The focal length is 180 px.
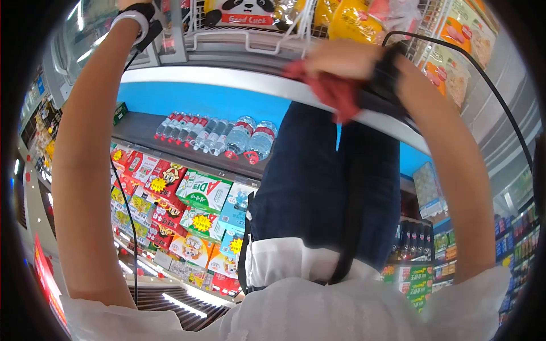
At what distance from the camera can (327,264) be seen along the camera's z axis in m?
0.267

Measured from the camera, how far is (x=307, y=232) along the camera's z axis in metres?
0.298

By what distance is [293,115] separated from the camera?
0.465 m

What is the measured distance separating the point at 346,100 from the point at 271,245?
26.3cm

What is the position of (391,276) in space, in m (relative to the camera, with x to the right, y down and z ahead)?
(0.690, 0.632, 0.804)

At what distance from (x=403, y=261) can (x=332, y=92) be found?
50.36 inches

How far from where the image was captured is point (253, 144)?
3.770 feet

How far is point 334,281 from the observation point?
25.7 cm

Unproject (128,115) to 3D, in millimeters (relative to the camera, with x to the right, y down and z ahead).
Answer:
(-1767, -700, 1333)

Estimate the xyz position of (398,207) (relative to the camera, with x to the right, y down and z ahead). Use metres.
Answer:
(0.298, 0.081, 0.371)

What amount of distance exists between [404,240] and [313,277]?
1.185 metres

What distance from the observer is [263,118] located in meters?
1.249

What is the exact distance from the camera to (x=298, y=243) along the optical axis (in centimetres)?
27.8

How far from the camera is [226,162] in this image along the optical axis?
1.134 m

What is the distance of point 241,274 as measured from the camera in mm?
329
